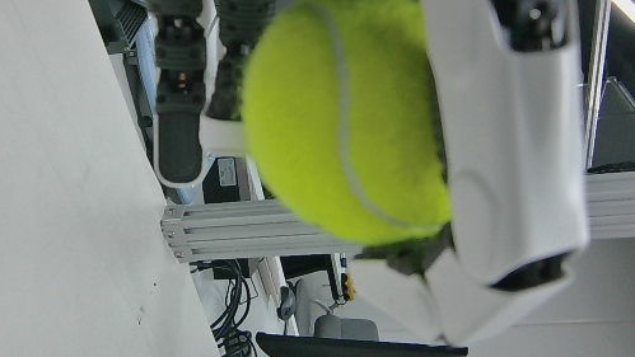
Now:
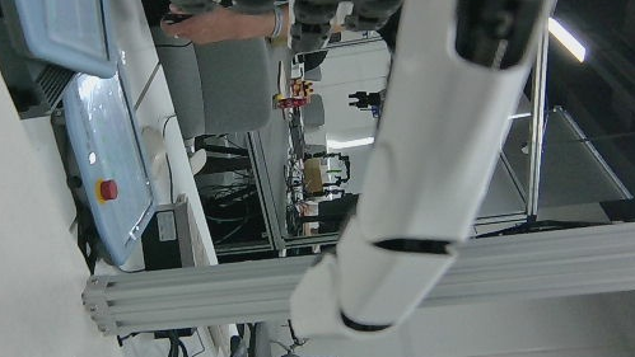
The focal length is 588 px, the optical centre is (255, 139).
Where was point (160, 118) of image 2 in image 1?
hidden
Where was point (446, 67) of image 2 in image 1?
moved
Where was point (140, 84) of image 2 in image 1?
hidden
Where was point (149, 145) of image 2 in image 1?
hidden
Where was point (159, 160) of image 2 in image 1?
hidden
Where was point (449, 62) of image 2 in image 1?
moved
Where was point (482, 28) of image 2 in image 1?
on the gripper
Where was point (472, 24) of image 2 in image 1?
on the gripper
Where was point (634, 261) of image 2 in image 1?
out of view
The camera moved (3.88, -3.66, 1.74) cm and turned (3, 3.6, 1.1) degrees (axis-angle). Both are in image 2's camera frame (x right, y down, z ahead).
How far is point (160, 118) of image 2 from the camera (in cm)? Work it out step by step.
Match in image 1: hidden, so can't triangulate
Estimated depth ≈ 119.5 cm
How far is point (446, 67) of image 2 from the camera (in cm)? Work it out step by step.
Match in image 1: it moved, so can't triangulate
Estimated depth ≈ 12.0 cm
